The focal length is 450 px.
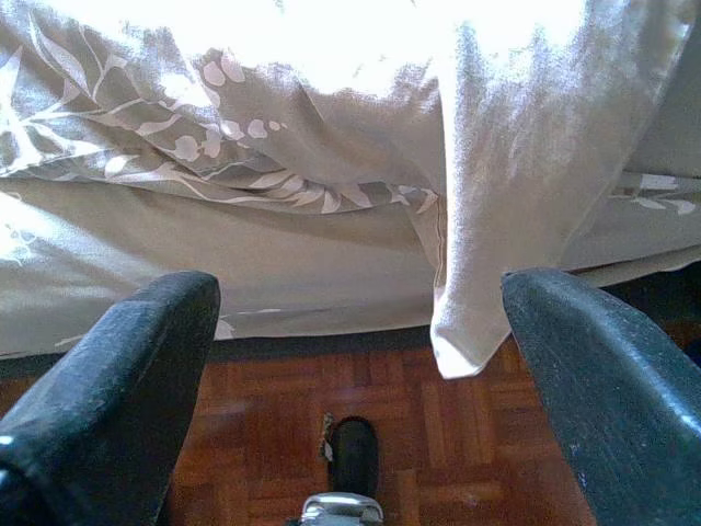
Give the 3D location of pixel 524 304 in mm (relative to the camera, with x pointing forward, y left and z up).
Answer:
(92, -37, -10)

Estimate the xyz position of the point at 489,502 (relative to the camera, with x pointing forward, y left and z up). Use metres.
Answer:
(0.672, -0.215, -0.379)

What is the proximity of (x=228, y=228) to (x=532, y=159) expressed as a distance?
196 millimetres

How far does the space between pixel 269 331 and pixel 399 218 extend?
0.630 feet

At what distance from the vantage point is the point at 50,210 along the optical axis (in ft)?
0.933

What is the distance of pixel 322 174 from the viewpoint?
0.238m

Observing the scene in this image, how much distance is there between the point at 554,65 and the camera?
6.10 inches

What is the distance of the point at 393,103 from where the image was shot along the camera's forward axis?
0.574 ft

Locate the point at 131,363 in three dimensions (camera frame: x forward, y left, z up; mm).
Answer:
(62, 31, -15)

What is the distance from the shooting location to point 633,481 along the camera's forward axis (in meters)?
0.062

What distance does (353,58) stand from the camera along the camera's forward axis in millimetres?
169

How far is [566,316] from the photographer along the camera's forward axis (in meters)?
0.075

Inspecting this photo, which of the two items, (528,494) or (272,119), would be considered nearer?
(272,119)

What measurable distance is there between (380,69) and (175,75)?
0.099 metres

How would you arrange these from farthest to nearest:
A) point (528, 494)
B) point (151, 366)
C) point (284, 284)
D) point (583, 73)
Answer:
point (528, 494), point (284, 284), point (583, 73), point (151, 366)

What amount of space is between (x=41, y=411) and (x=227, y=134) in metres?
0.183

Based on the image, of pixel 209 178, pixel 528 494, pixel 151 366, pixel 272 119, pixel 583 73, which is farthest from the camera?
pixel 528 494

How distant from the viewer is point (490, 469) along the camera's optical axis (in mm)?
676

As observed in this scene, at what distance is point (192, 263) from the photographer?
0.304m

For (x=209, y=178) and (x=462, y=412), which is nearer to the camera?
(x=209, y=178)

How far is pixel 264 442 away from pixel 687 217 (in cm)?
63.0

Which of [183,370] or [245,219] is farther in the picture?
[245,219]

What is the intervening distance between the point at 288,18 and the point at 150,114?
0.104 meters
